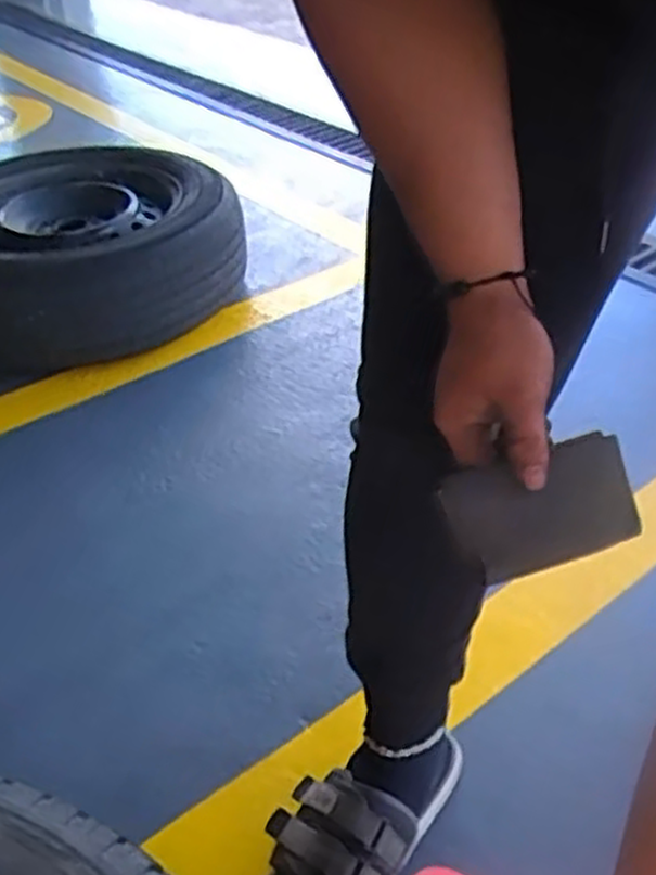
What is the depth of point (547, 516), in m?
0.524
